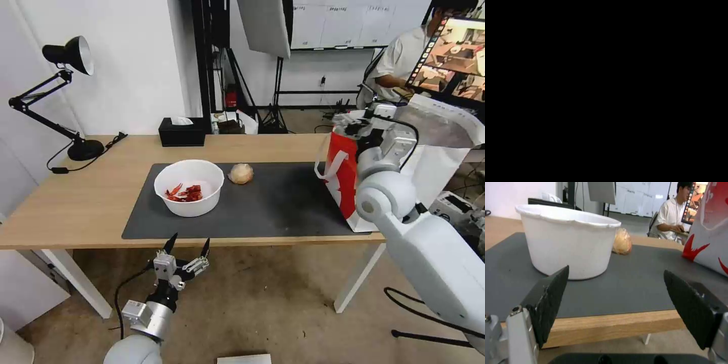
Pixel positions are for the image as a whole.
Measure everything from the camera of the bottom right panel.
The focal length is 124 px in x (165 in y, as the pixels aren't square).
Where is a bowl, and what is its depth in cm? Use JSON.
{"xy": [568, 242], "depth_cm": 24.0}
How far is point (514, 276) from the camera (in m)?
0.257
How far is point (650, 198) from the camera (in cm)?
301.9
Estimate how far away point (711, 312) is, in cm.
7.6
